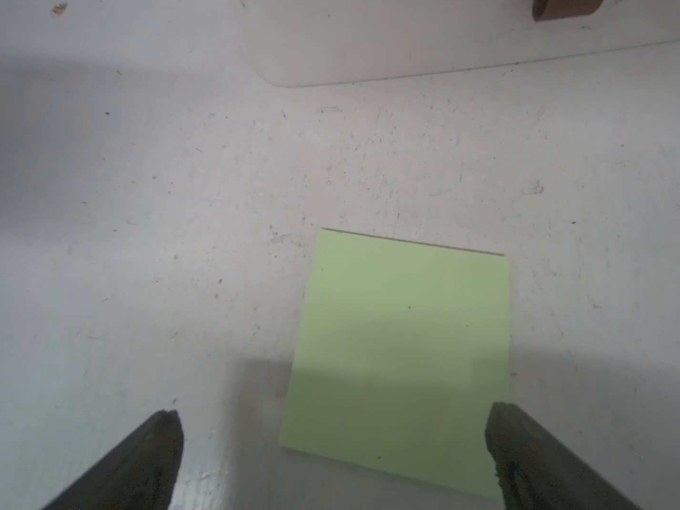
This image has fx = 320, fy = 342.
Operator: Width of the light green sticky note seen at (400, 375) please. In mm, please.
Robot: Close to 78 millimeters.
Operator: Estimate how far from the lens the light green sticky note seen at (400, 375) is. In mm, please.
Robot: Close to 121 millimeters.
